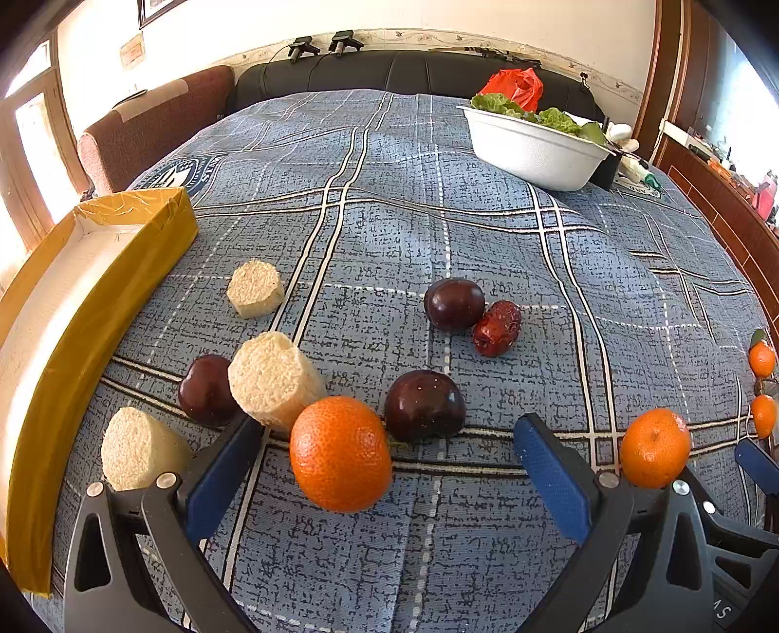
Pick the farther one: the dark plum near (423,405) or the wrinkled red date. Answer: the wrinkled red date
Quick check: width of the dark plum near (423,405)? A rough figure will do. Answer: 0.03 meters
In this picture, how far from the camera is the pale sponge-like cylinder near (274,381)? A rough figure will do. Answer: 0.09 meters
